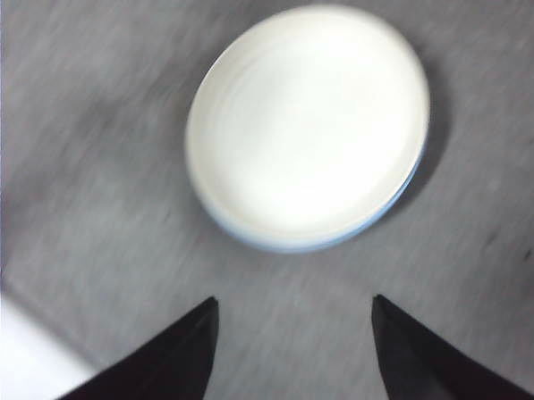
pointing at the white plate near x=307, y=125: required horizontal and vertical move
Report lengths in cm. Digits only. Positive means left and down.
(-1.2, -1.6)
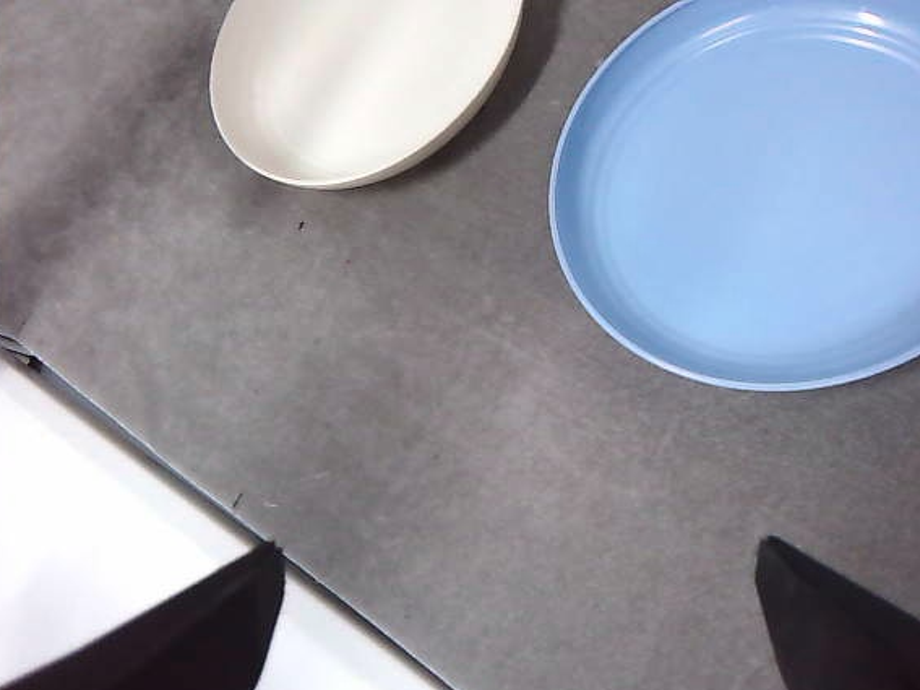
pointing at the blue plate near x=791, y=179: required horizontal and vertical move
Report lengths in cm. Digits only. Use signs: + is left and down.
(-12.1, -4.0)
